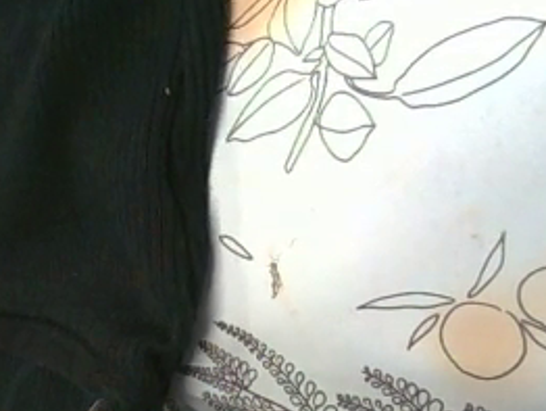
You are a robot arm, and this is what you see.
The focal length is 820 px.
Is the surface at [13, 38] located more distant from the camera compared to the surface at [503, 51]? Write 1 for yes and 0 for no.
1
How far away does the surface at [474, 142] sit from the point where this was shot? No need to be exact. Reply in plain English.
The camera sees the surface at [474, 142] at a depth of 11 cm.
What is the distance between the camera and the surface at [432, 184]? No need to be exact. Reply in plain English.
The distance from the camera to the surface at [432, 184] is 12 cm.
